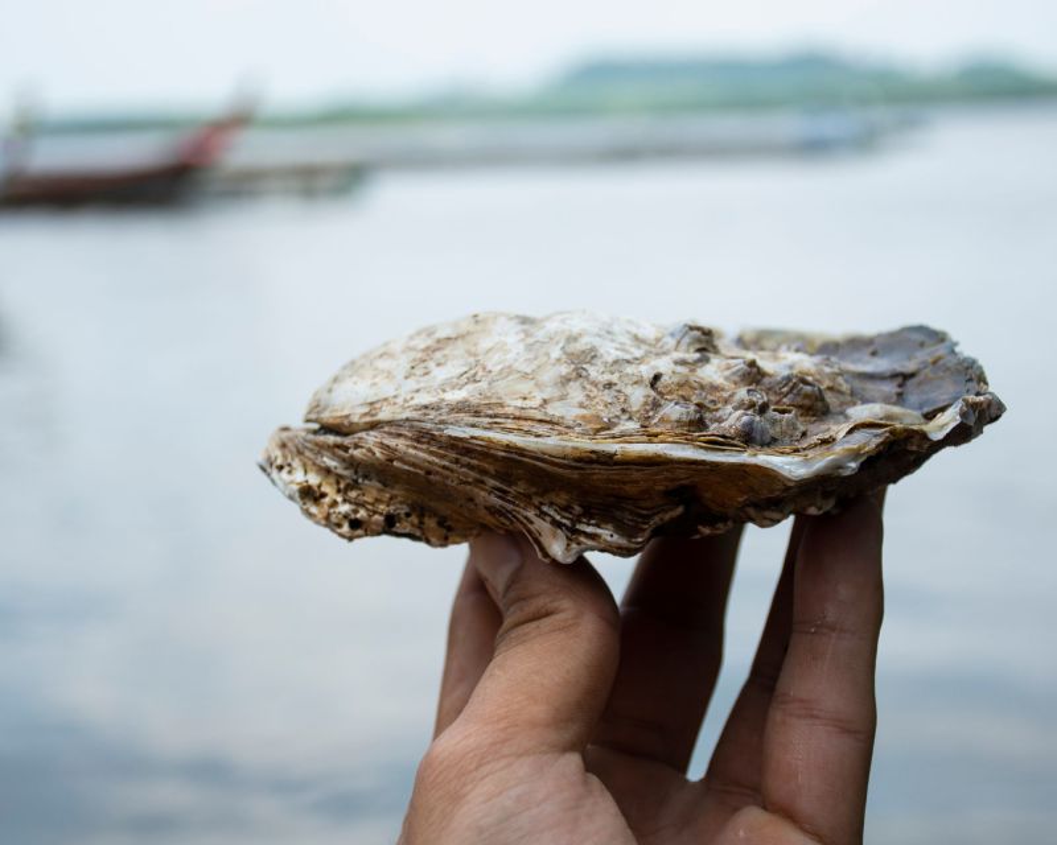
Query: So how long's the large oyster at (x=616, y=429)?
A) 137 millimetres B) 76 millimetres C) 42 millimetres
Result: A
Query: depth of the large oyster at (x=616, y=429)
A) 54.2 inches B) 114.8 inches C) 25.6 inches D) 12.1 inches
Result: D
